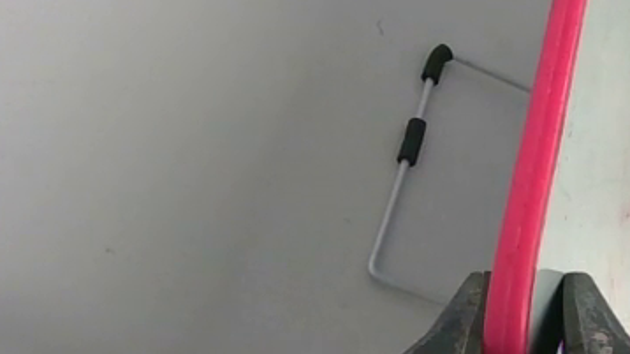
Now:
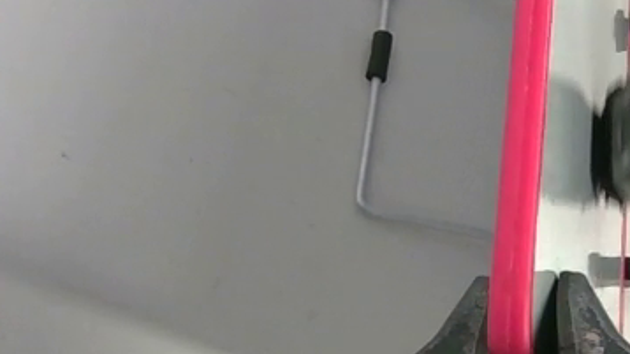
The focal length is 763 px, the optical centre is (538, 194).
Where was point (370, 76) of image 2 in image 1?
[400, 159]
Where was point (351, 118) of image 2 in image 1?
[373, 198]
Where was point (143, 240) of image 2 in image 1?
[191, 330]
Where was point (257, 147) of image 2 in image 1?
[294, 234]
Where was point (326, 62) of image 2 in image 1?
[355, 149]
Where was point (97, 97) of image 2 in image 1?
[145, 196]
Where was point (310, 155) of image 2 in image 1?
[344, 239]
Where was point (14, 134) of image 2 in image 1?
[70, 236]
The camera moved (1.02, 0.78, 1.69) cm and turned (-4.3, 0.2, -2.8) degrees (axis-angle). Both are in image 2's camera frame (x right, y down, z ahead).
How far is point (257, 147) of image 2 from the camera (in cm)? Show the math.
In image 1: (294, 234)
Lens distortion: small
Without the rotation = (294, 234) rotated by (4.3, -0.2, 2.8) degrees = (291, 165)
Disparity in x = 291 - 257 = 34 px
Pixels from centre = 291 - 538 = -247 px
Depth = (focal length * move right - pixels from centre * move ahead) / disparity = (763 * 1.02 - (-247) * 1.69) / 34 = (778.26 - (-417.43)) / 34 = 1195.69 / 34 = 35.2 cm
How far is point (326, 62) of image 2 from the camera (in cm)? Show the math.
In image 1: (355, 149)
Lens distortion: small
Without the rotation = (355, 149) rotated by (4.3, -0.2, 2.8) degrees = (355, 82)
Disparity in x = 355 - 326 = 29 px
Pixels from centre = 355 - 538 = -183 px
Depth = (focal length * move right - pixels from centre * move ahead) / disparity = (763 * 1.02 - (-183) * 1.69) / 29 = (778.26 - (-309.27)) / 29 = 1087.53 / 29 = 37.5 cm
